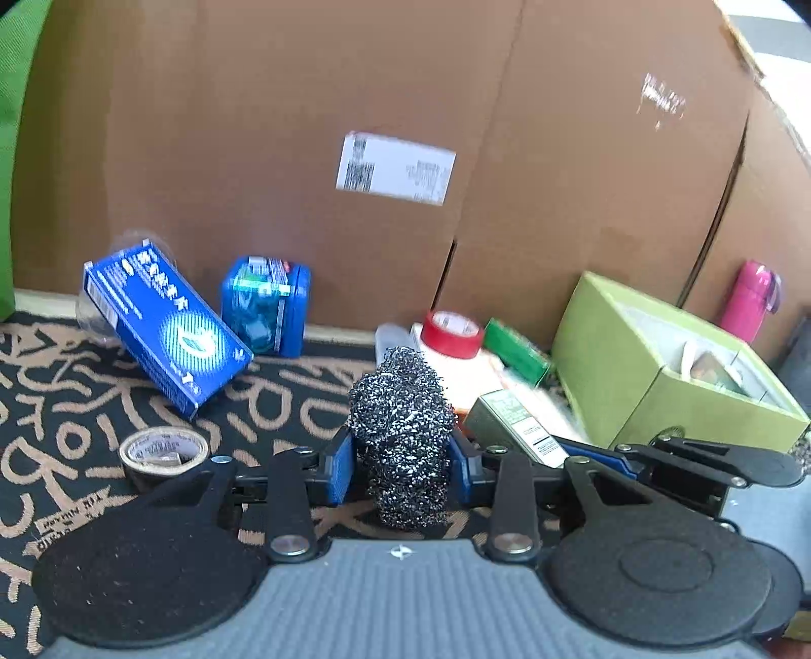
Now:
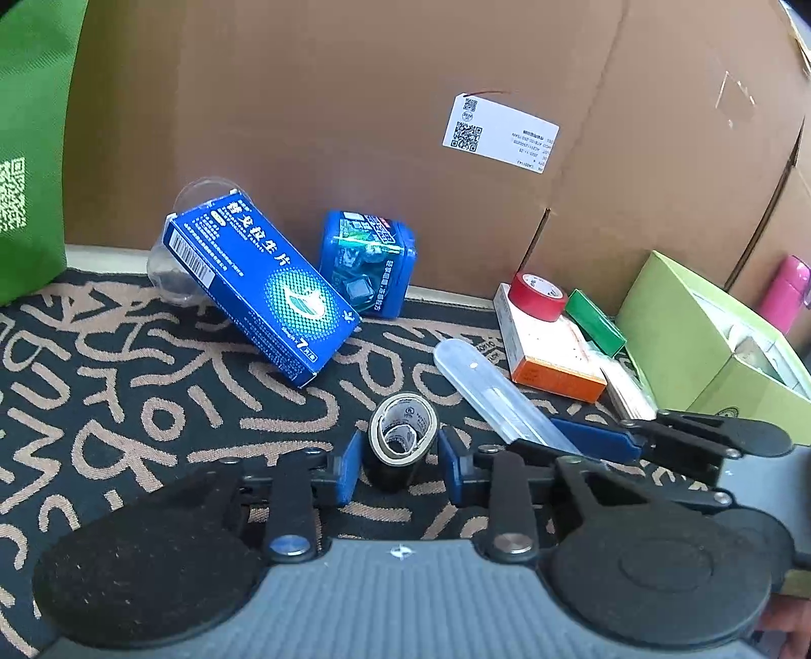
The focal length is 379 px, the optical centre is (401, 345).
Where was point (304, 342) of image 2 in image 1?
[190, 378]
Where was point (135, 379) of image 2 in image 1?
[56, 406]
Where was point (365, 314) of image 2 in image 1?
[265, 354]
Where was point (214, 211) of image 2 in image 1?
[125, 259]
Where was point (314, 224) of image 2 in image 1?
[222, 270]
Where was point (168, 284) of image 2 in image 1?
[95, 327]
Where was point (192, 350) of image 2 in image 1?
[107, 384]
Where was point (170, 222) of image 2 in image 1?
[87, 270]
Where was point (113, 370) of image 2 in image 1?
[42, 398]
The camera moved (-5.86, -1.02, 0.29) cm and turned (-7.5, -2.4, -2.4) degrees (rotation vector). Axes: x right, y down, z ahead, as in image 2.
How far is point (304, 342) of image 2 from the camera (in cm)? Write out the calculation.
Same point in image 1: (190, 378)
Lens distortion: too large to triangulate
Depth ~ 18.3 cm
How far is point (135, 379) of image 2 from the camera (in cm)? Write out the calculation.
Same point in image 1: (56, 406)
Lens distortion: too large to triangulate
Depth ~ 15.6 cm
